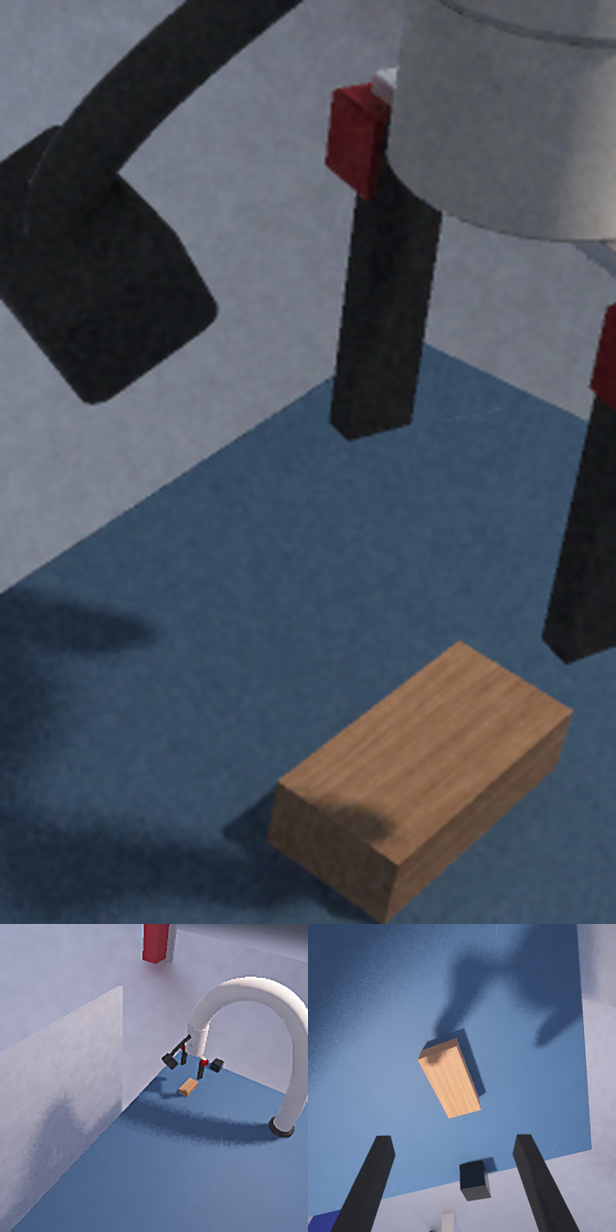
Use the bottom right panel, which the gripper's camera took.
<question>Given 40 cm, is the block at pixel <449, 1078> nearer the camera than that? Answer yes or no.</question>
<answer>Yes.</answer>
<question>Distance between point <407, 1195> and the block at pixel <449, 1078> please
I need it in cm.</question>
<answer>210.9 cm.</answer>
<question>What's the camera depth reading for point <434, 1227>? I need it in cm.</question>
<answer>227.0 cm.</answer>
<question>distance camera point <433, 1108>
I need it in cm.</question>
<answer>24.7 cm.</answer>
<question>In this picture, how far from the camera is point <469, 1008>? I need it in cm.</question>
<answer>17.9 cm.</answer>
